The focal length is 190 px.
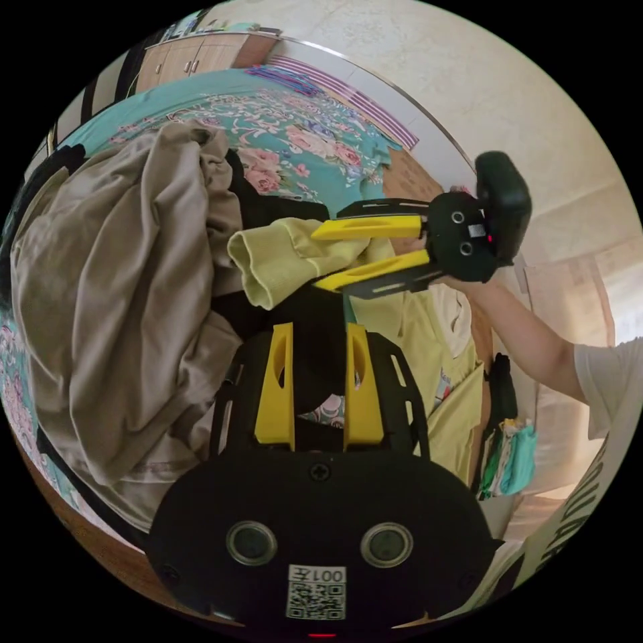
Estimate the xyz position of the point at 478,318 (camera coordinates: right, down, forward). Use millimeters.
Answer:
(978, -54, 973)

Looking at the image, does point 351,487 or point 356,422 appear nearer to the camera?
point 351,487

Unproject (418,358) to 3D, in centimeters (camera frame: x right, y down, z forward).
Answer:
(25.5, 8.6, 48.0)

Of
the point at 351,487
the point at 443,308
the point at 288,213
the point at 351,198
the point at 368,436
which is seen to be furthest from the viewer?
the point at 443,308

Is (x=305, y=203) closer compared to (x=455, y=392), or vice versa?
(x=305, y=203)

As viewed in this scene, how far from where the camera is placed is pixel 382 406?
7.3 centimetres

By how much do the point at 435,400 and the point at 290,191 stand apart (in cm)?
69.3

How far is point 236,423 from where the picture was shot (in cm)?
6.4

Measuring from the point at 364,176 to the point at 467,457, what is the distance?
45.97 inches

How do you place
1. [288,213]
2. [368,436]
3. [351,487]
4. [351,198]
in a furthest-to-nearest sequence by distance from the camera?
[351,198] → [288,213] → [368,436] → [351,487]

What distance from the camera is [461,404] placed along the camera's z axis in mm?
547

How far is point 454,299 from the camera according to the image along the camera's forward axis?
2.289 feet

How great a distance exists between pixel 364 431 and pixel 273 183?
1.520ft

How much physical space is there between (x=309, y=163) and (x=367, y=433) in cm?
61.1

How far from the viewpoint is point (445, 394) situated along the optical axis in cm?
54.1

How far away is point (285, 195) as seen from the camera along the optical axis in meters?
0.344

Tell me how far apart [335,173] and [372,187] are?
199 mm

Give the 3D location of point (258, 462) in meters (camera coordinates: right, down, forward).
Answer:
(-0.021, 0.042, 0.047)

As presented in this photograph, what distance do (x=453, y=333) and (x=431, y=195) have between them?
978mm

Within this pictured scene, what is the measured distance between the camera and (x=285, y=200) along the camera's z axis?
0.318 metres

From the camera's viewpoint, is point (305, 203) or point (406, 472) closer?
point (406, 472)

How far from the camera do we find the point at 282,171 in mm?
360

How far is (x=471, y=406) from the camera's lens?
23.66 inches
